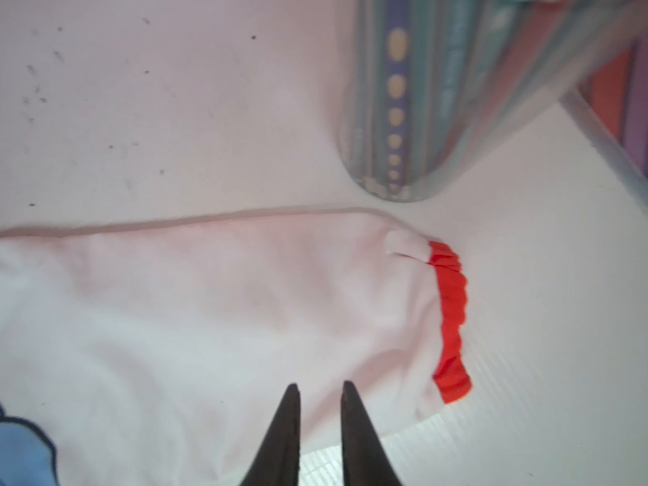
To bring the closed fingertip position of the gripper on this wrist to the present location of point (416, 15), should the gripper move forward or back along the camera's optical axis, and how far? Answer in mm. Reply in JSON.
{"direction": "back", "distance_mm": 26}

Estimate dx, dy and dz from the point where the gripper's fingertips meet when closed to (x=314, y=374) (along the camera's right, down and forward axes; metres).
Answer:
(-0.007, 0.026, 0.076)

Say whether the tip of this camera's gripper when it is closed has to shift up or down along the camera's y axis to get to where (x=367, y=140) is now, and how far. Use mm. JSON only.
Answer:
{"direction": "up", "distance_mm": 98}

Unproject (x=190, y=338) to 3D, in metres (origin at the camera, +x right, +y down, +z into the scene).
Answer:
(-0.085, 0.057, 0.175)

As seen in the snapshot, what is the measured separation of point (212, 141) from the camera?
0.195 metres

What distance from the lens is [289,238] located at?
0.592 ft

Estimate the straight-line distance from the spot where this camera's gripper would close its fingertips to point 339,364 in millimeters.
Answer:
80

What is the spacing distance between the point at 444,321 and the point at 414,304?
18 millimetres

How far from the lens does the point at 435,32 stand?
0.070 m

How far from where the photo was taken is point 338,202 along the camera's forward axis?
0.183 meters

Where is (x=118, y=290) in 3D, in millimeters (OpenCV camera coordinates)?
(-137, 29, 182)

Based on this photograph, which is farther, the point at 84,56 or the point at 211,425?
the point at 84,56

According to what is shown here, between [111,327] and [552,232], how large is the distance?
0.291 m

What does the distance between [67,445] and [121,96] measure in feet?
0.735

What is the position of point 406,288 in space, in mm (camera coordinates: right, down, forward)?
(49, 25, 161)

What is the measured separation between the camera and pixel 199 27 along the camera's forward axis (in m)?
0.206

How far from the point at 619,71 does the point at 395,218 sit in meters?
0.166

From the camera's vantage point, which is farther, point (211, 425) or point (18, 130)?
point (18, 130)

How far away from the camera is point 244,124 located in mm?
194

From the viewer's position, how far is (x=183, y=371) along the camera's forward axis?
173 millimetres

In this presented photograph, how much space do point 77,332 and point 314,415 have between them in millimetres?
162

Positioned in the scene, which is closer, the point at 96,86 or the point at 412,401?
the point at 412,401

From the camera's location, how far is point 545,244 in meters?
0.173

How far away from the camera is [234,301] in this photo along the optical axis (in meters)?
0.178

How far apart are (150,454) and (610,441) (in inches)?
10.87
